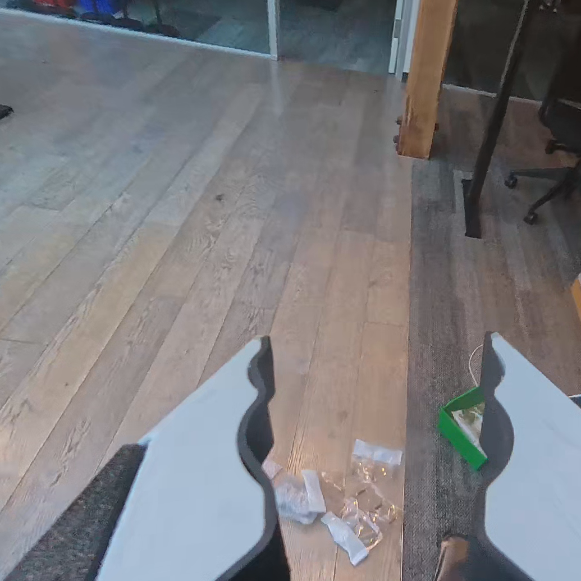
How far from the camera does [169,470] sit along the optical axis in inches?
3.37

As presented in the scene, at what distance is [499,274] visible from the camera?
1.96 metres

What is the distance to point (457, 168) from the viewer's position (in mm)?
2754

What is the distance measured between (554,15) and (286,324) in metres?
2.64

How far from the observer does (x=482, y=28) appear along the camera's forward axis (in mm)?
3510

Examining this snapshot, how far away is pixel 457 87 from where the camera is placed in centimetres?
386.6

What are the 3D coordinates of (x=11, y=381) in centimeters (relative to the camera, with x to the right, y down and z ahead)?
(-80.4, 30.3, 152.4)

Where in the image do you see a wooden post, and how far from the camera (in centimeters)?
[436, 21], 239.7 centimeters

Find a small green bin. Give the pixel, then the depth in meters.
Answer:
(462, 429), 1.198 meters

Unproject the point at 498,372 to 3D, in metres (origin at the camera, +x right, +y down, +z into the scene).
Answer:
(0.054, 0.021, 0.108)

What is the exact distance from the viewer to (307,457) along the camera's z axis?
1259mm

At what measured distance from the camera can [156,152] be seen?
8.964ft

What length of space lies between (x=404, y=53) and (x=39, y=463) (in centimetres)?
366.1

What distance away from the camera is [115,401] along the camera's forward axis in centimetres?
145.1

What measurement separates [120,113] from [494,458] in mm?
3303
